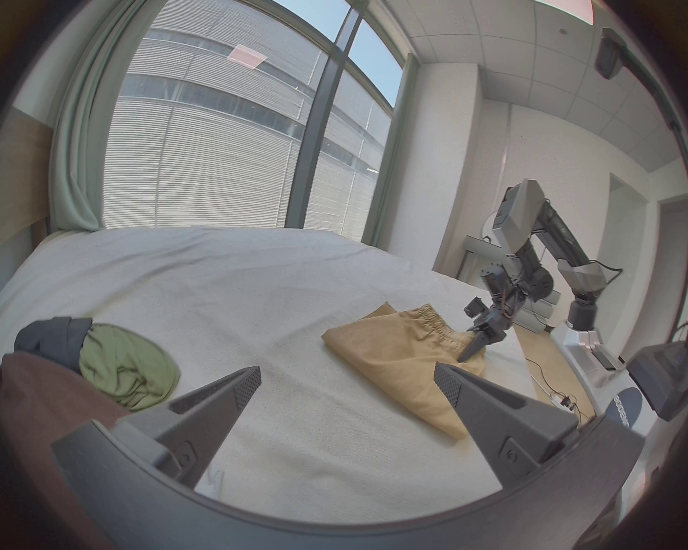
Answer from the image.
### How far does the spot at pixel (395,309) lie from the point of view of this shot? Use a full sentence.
The spot at pixel (395,309) has a depth from the camera of 47.5 cm.

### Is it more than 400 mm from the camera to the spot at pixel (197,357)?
no

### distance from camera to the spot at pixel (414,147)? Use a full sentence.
The spot at pixel (414,147) lies at roughly 179.6 cm from the camera.

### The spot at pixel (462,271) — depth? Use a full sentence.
In this image, the depth of the spot at pixel (462,271) is roughly 226.2 cm.

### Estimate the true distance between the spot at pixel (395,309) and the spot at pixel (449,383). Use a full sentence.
The segment joining the spot at pixel (395,309) and the spot at pixel (449,383) has a length of 40.5 cm.

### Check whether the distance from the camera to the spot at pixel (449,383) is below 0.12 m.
yes

